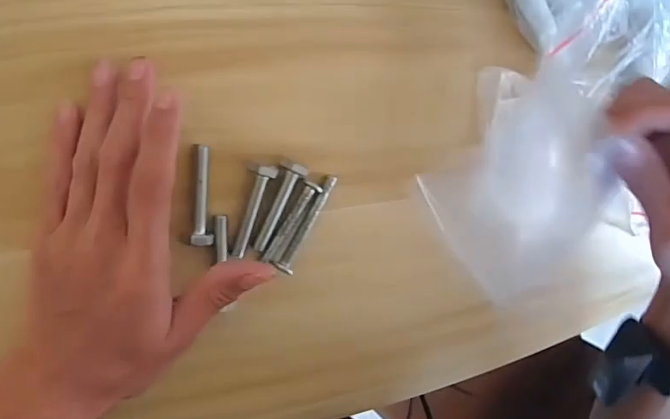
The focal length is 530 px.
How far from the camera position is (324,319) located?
0.346 m

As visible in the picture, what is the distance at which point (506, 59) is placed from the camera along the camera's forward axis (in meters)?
0.366

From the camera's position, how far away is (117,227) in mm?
234

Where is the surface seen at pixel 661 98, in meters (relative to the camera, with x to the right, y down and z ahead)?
(0.155, -0.048, 0.208)

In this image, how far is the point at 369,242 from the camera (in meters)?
0.350

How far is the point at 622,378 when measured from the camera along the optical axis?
30.9 centimetres

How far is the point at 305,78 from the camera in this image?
303 mm

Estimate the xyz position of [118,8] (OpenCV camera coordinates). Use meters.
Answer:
(-0.111, -0.108, 0.249)

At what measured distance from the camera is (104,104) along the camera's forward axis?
0.827 feet

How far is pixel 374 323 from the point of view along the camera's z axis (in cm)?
36.1

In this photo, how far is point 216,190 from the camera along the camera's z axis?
11.66 inches

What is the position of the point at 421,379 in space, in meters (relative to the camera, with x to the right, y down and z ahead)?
(0.070, 0.129, 0.391)
